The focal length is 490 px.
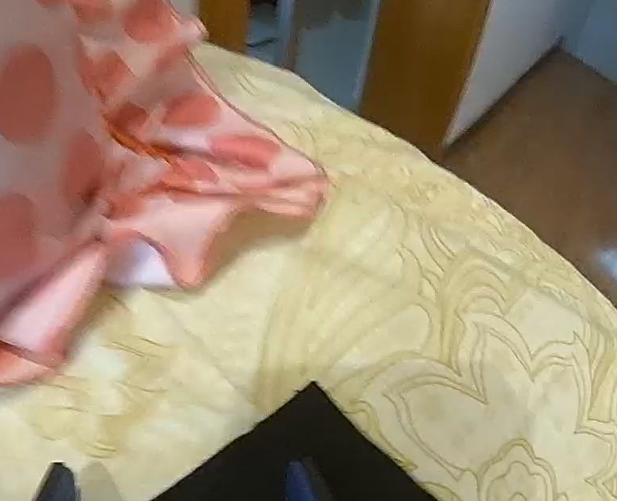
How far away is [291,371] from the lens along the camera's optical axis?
0.136 metres

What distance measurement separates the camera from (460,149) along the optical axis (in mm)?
1728

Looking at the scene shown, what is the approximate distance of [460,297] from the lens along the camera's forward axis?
0.553ft

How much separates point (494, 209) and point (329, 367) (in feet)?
0.367

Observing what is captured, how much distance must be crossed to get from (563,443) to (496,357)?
3.8 centimetres

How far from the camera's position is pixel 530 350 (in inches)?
6.33

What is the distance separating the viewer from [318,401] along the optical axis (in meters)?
0.129

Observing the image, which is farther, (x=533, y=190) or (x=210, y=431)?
(x=533, y=190)

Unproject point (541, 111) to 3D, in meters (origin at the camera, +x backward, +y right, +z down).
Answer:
(-2.181, 1.172, -0.716)

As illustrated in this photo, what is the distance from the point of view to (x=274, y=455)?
4.61 inches

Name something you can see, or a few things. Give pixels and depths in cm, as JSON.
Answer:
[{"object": "bed", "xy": [503, 339], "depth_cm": 16.1}]

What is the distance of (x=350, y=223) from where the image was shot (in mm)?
180

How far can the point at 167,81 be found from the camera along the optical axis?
0.633 ft

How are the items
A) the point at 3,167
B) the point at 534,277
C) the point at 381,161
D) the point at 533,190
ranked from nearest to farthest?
the point at 3,167, the point at 534,277, the point at 381,161, the point at 533,190

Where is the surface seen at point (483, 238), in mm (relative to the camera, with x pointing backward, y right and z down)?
(-190, 70, -7)

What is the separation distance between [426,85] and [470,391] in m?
1.430

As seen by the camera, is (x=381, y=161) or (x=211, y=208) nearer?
(x=211, y=208)

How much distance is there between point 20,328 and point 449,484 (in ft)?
0.429
